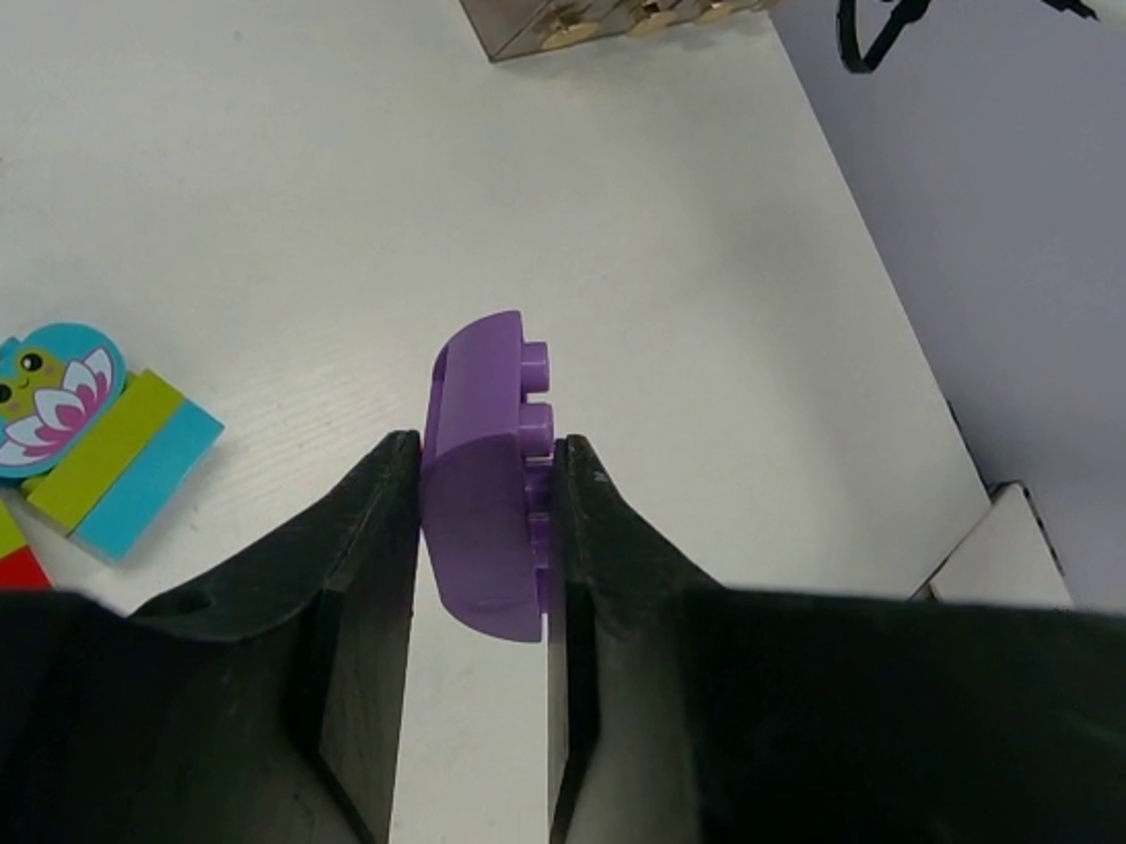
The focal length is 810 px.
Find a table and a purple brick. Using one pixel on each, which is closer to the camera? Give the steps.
Table: at (266, 165), depth ≈ 39.2 cm
Purple brick: at (488, 453), depth ≈ 12.5 cm
Depths: 12.5 < 39.2
Answer: purple brick
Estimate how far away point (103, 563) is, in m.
0.308
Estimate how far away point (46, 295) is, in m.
0.323
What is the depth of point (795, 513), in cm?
53.6
